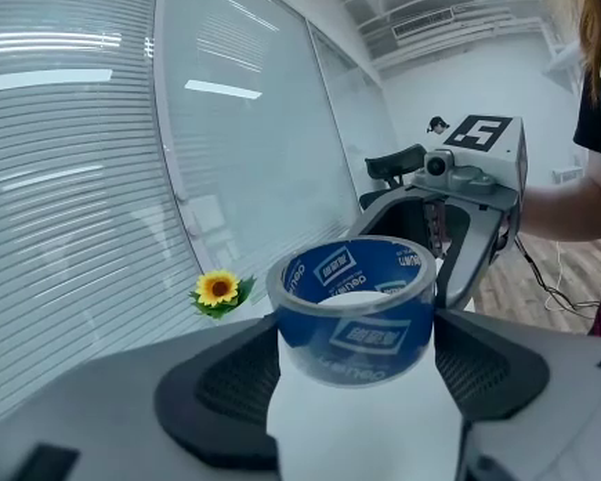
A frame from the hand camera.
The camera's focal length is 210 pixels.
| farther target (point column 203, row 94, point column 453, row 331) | point column 203, row 94 |
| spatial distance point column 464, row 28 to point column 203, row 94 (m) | 3.46 |
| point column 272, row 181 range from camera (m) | 0.81 |
